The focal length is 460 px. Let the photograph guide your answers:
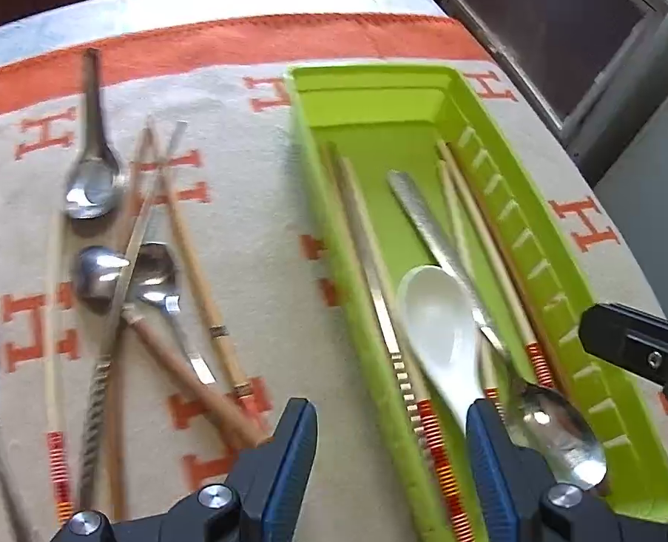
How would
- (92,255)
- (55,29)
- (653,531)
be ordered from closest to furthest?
(653,531)
(92,255)
(55,29)

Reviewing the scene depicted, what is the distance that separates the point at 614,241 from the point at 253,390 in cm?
26.2

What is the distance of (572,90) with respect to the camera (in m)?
0.66

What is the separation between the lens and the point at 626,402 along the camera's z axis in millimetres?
177

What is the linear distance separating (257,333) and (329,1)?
0.36 m

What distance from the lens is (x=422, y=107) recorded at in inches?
11.77

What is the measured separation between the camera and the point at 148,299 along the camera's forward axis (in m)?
0.21

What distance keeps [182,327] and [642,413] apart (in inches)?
8.80

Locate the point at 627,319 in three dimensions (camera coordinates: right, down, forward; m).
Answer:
(0.098, 0.016, 0.129)

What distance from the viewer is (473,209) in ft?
0.87

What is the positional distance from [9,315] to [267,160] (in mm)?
178

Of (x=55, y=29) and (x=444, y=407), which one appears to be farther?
(x=55, y=29)

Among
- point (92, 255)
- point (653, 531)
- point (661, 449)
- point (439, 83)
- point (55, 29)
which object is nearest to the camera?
point (653, 531)

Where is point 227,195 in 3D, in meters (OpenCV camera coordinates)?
(-0.062, -0.043, 0.256)

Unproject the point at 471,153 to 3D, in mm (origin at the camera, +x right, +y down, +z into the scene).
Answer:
(86, -76, 275)

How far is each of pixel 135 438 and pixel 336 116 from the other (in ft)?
0.73

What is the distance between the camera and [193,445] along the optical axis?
185 millimetres

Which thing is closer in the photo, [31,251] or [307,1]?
[31,251]

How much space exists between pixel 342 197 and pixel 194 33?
0.22m

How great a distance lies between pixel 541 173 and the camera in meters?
0.31

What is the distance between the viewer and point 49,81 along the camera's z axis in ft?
0.96

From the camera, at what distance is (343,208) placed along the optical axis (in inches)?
10.00

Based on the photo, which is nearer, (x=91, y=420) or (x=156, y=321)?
(x=91, y=420)
